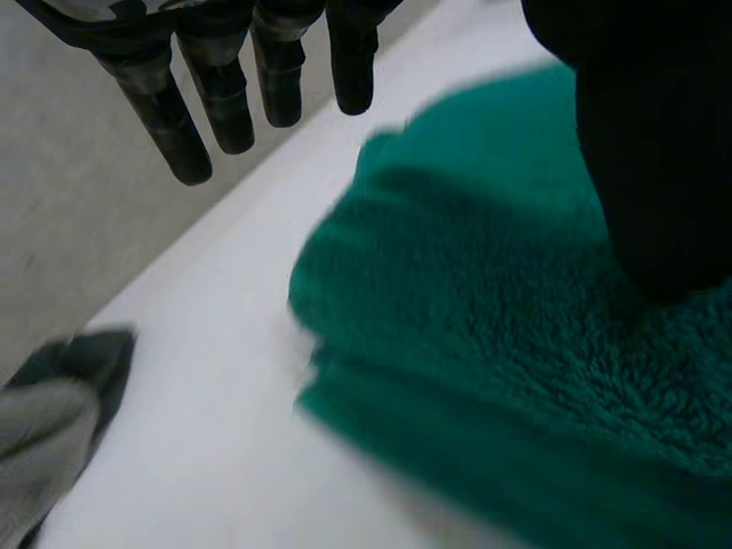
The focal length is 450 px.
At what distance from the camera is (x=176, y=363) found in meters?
0.317

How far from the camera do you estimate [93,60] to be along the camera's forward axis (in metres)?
0.545

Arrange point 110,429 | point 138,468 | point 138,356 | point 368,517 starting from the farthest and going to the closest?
point 138,356
point 110,429
point 138,468
point 368,517

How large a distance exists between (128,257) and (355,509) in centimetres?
56.7

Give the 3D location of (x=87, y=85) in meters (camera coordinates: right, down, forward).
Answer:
(-0.344, -0.238, 0.547)

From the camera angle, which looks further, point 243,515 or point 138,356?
point 138,356

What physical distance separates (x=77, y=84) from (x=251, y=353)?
48.5 cm

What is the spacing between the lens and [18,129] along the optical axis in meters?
0.521

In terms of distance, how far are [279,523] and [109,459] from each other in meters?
0.165

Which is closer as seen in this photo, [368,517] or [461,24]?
[368,517]

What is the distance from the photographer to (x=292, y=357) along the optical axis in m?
0.240

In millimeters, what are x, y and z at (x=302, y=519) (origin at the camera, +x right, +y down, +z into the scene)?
(-24, 88, 163)

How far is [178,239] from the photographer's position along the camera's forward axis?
0.627 meters

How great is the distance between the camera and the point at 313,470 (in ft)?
0.577

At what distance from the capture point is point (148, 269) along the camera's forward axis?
1.994 ft

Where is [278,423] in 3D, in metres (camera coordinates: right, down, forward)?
(-0.041, 0.067, 0.208)

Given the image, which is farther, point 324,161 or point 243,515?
point 324,161

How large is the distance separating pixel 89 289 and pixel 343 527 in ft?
1.879

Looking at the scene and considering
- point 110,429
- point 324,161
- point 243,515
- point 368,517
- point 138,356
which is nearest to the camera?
point 368,517

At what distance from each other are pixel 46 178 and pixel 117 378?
0.346 meters

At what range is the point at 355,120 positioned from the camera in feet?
1.689

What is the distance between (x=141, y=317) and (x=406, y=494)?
1.281 feet

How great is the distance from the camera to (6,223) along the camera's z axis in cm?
53.2
